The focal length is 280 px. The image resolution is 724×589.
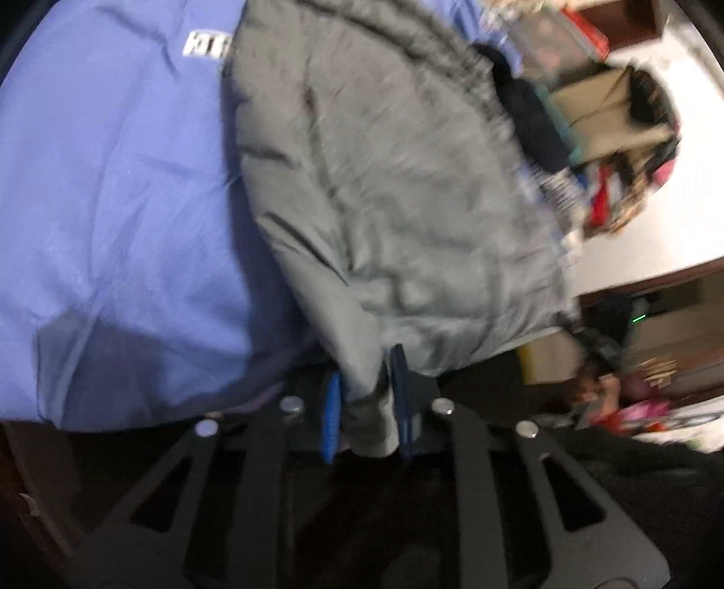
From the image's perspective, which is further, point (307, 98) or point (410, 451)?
point (307, 98)

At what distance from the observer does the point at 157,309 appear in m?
0.102

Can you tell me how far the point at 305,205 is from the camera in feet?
0.394

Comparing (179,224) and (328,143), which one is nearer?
(179,224)

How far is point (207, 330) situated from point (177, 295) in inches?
0.87

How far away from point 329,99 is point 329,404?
197mm

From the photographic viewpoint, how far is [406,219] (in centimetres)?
17.9

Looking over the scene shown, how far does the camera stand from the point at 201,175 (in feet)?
0.398

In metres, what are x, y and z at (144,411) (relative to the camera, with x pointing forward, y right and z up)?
(0.090, -0.103, -0.057)

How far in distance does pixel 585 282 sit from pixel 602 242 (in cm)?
30.7

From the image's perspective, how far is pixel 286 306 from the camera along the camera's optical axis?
13.8cm

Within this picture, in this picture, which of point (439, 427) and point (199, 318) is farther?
point (199, 318)

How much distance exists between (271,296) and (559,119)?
1193 millimetres

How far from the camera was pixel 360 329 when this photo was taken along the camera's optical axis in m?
0.110

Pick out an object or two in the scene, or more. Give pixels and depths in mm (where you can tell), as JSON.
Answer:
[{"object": "grey puffy coat", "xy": [384, 181], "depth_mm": 179}, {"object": "blue bed cover", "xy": [113, 204]}]

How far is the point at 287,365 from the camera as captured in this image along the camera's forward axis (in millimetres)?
140

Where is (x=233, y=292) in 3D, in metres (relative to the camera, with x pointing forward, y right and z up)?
(0.123, -0.063, -0.002)

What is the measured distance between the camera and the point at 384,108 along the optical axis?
0.206 m
